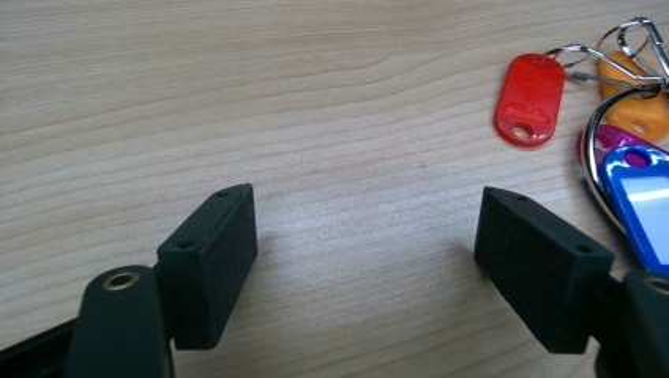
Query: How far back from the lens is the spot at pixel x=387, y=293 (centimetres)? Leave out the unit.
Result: 10.1
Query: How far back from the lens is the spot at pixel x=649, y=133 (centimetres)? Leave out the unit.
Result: 12.8
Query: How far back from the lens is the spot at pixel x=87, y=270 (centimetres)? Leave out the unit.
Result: 10.3
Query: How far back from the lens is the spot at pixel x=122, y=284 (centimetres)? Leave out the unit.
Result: 6.2
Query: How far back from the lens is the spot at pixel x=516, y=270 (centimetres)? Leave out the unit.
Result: 7.7
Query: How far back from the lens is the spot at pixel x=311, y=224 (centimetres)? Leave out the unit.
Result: 11.1
